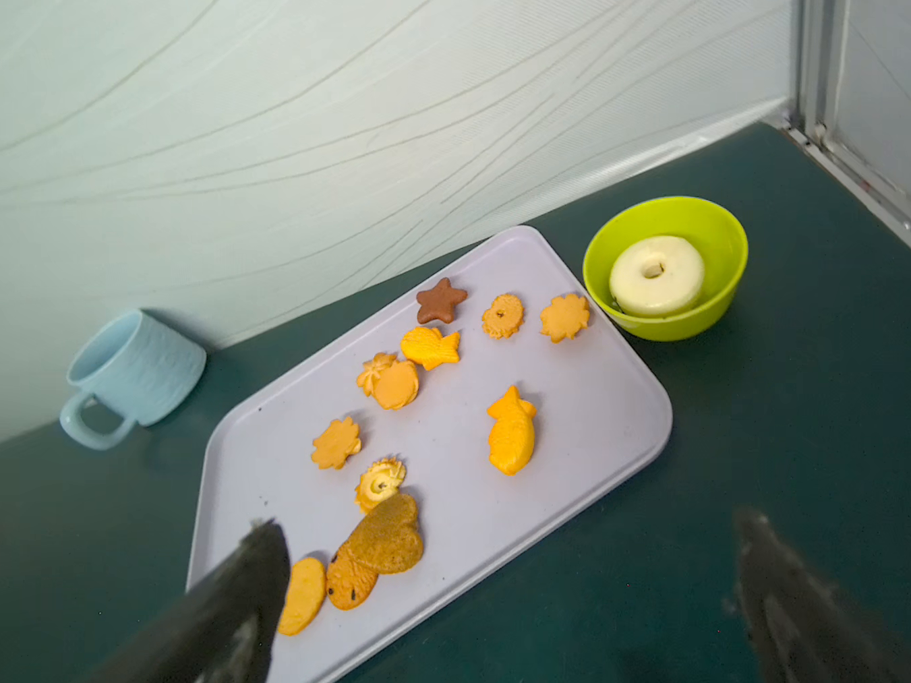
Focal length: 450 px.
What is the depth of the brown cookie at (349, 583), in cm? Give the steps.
True span ≈ 3.7 cm
Edges: (329, 564), (366, 599)
Span in pixels = √((366 − 329)² + (599 − 564)²) = 51 px
Distance = focal length × true span / span in pixels = 450 × 3.7 / 51 = 32.6 cm
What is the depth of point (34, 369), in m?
0.630
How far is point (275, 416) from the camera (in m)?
0.457
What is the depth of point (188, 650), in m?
0.073
